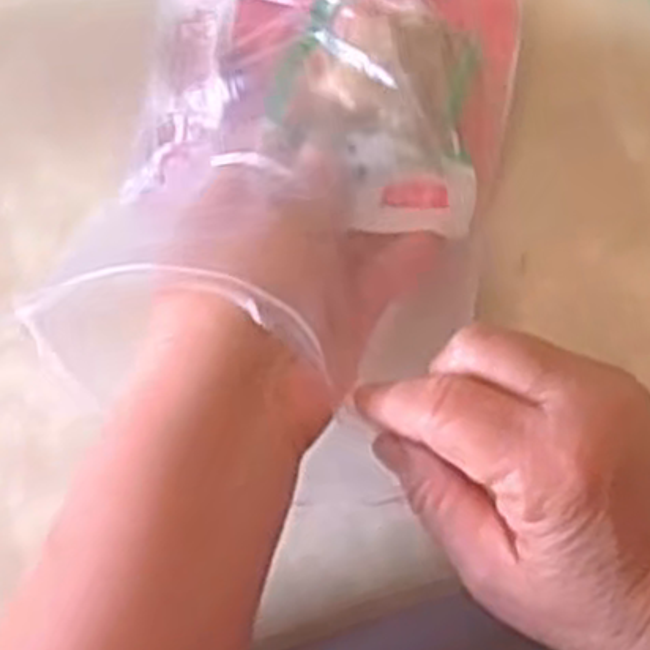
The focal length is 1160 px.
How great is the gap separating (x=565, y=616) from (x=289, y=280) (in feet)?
0.408

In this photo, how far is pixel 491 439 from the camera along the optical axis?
0.328 meters

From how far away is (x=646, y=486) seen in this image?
0.336 meters

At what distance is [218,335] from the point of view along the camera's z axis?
341mm

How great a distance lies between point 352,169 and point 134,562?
15.6cm

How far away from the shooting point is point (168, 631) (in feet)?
1.078

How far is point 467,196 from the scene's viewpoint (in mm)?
411

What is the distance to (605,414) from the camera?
33.0 centimetres

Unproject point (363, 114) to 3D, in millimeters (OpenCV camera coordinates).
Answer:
(14, -77, 425)

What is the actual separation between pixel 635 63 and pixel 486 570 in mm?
237

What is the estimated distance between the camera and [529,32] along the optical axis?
1.590 ft

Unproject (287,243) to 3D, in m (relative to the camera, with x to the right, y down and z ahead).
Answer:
(-0.011, -0.025, 0.357)

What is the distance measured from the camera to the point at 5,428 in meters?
0.437

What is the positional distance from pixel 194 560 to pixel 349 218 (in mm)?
126

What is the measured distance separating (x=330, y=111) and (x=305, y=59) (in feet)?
0.083

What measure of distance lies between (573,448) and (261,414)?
3.54 inches

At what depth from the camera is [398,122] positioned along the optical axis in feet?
1.384

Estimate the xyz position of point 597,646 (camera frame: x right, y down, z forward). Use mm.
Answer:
(78, 91, 339)
